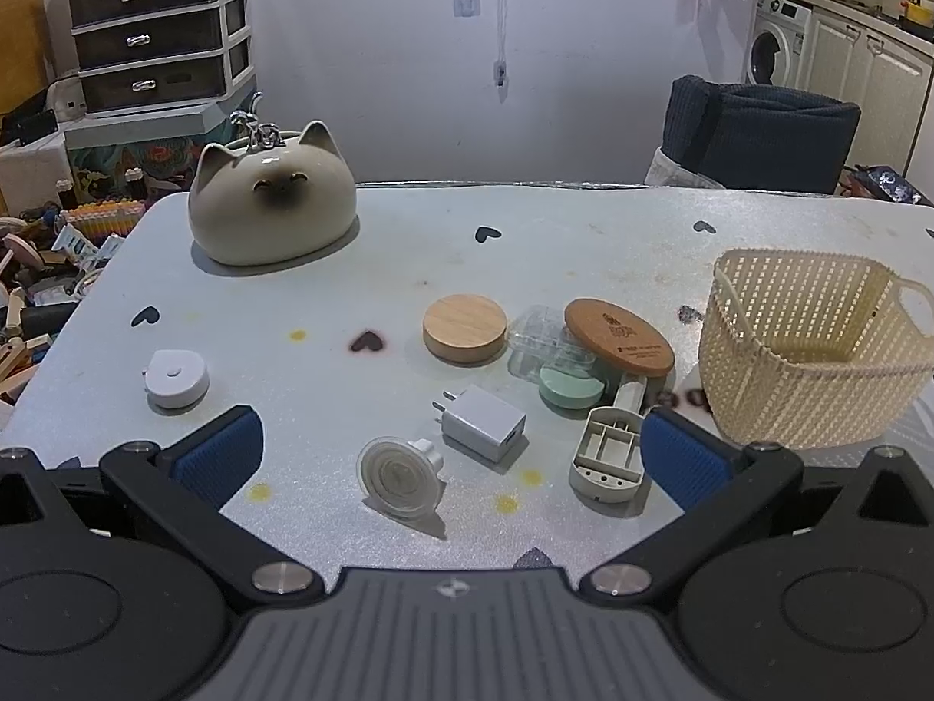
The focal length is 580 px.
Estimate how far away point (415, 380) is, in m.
0.432
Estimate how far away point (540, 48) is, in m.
1.156
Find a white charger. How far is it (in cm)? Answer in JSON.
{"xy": [483, 421], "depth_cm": 36.9}
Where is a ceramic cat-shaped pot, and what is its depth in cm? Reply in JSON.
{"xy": [272, 205], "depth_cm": 51.7}
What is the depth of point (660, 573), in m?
0.060
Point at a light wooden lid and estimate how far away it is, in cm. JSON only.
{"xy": [465, 327], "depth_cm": 45.6}
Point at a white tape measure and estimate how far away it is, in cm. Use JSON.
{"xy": [176, 377], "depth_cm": 40.1}
